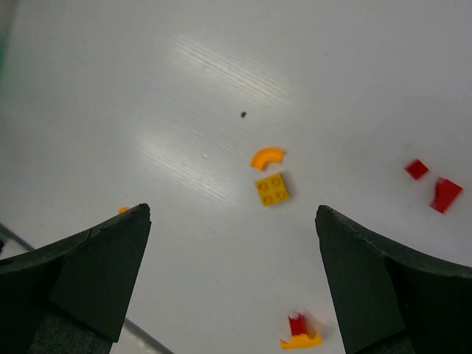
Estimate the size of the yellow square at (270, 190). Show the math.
Actual size ≈ 3.2 cm
Edges: (259, 194), (285, 185)
Size in pixels = √((285 - 259)² + (194 - 185)²) = 28 px
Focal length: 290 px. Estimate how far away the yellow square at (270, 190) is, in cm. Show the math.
Distance = focal length × actual size / size in pixels = 290 × 3.2 / 28 = 33.1 cm
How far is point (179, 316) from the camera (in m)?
0.408
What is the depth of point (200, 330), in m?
0.402
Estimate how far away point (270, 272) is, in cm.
36.5
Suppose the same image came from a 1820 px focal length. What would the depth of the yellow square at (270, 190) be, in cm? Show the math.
Distance = focal length × actual size / size in pixels = 1820 × 3.2 / 28 = 208.0 cm
